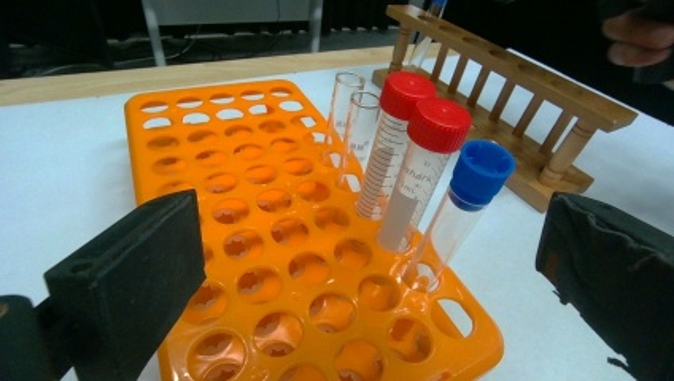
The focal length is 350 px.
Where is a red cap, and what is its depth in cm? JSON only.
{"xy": [439, 127], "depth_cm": 11.5}
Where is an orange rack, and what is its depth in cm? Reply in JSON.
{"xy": [302, 313], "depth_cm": 13.5}
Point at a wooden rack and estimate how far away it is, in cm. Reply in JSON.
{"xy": [546, 173], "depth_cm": 27.5}
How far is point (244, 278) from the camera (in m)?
0.15
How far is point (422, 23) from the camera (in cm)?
32.8
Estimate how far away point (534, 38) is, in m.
1.00
